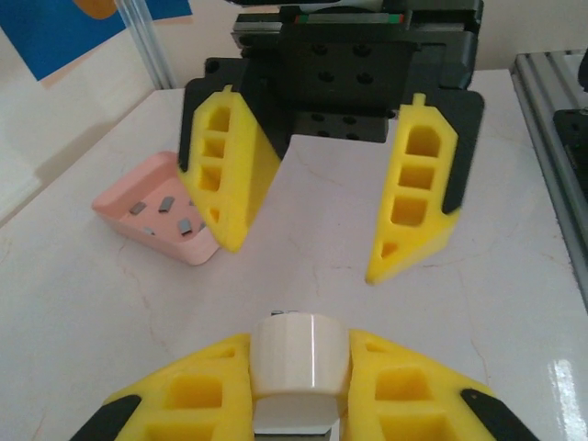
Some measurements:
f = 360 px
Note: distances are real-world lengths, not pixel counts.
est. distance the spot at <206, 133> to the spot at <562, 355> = 29.5 cm
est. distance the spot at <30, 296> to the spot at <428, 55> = 47.2 cm
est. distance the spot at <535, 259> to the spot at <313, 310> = 20.7 cm
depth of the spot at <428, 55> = 11.9 cm
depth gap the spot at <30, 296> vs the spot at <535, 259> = 8.2 cm
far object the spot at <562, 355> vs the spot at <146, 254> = the spot at <146, 254>
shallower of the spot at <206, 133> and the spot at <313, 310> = the spot at <206, 133>
